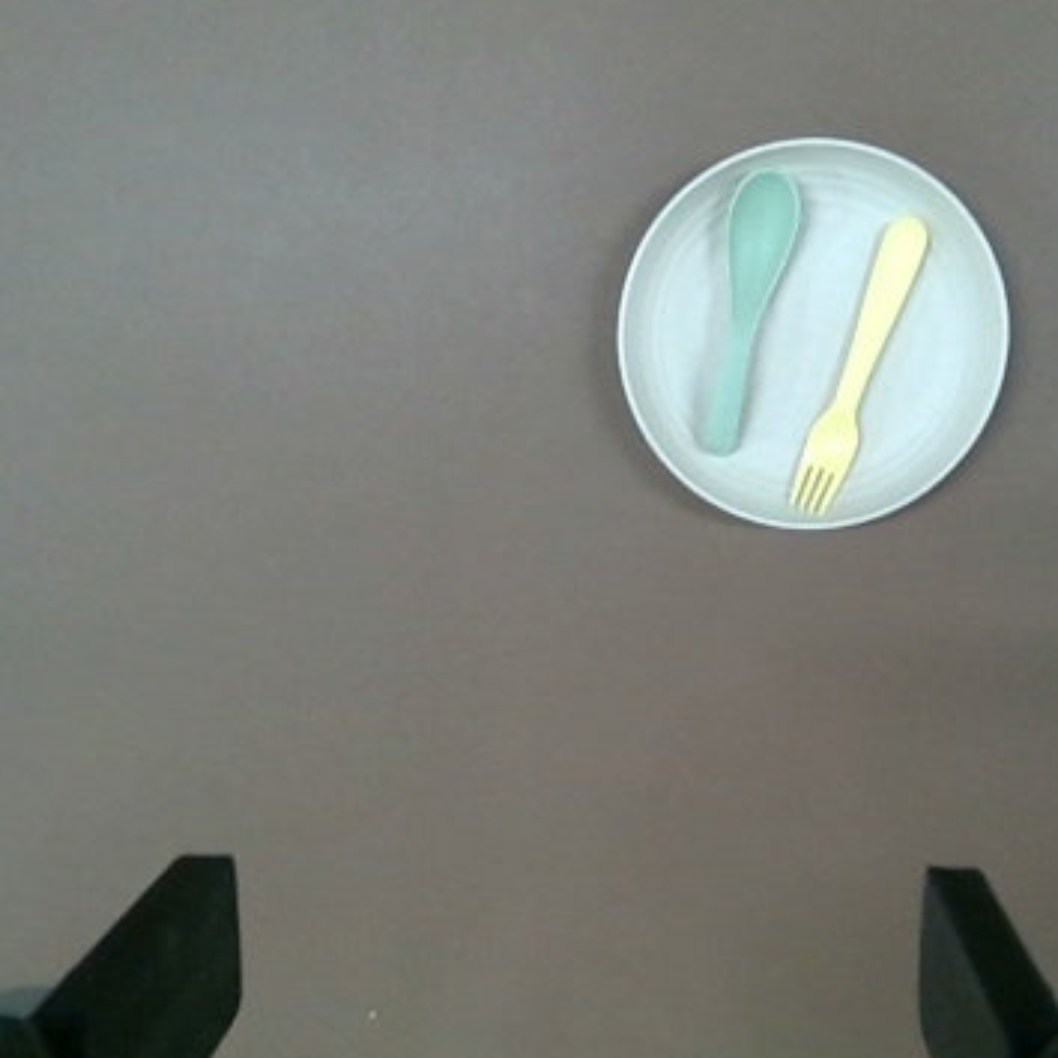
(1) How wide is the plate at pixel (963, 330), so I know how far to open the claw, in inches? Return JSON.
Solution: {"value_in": 8.0}
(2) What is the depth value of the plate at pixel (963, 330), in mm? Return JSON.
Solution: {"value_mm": 605}
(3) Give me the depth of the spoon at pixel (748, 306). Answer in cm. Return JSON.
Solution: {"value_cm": 60.2}
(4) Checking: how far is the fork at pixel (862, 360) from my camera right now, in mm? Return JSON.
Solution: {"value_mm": 609}
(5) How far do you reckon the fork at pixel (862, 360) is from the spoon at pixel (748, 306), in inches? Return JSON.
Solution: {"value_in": 2.6}
